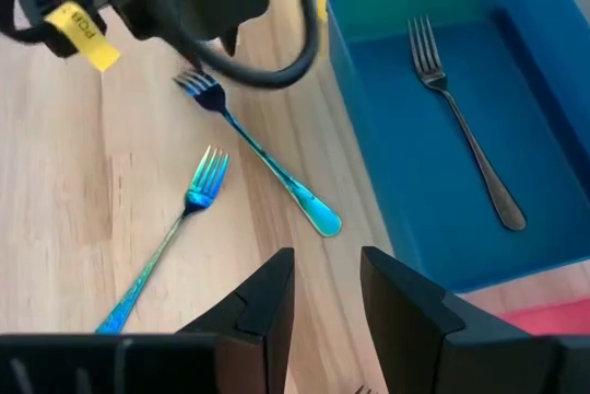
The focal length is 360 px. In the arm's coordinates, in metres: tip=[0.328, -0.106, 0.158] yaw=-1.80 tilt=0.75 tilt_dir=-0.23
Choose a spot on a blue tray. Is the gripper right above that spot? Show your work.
Blue tray: at (558, 120)
Where the gripper would land: (312, 308)
Offset right in the image ≈ 0.211 m
Offset up in the image ≈ 0.151 m
Image right, in the arm's axes = (cos(yaw), sin(yaw)) = (cos(-1.80), sin(-1.80)) = (-0.227, -0.974)
Image up, in the arm's axes = (-sin(yaw), cos(yaw)) = (0.974, -0.227)
Move = offset right · image right + offset up · image up = 0.211 · (-0.227, -0.974) + 0.151 · (0.974, -0.227) = (0.099, -0.240) m
Goal = tip + move = (0.328, -0.106) + (0.099, -0.240) = (0.427, -0.346) m
Length of the move = √(0.099² + (-0.240)²) = 0.260 m
Lined up (within 0.02 m)? 0.260 ≥ 0.02, so no
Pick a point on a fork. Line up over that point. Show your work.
Fork: at (423, 44)
Where the gripper would land: (312, 308)
Offset right in the image ≈ 0.107 m
Offset up in the image ≈ 0.237 m
Image right, in the arm's axes = (cos(yaw), sin(yaw)) = (cos(-1.80), sin(-1.80)) = (-0.227, -0.974)
Image up, in the arm's axes = (-sin(yaw), cos(yaw)) = (0.974, -0.227)
Move = offset right · image right + offset up · image up = 0.107 · (-0.227, -0.974) + 0.237 · (0.974, -0.227) = (0.207, -0.158) m
Goal = tip + move = (0.328, -0.106) + (0.207, -0.158) = (0.535, -0.264) m
Length of the move = √(0.207² + (-0.158)²) = 0.260 m
Lined up already (within 0.02 m)? 0.260 ≥ 0.02, so no
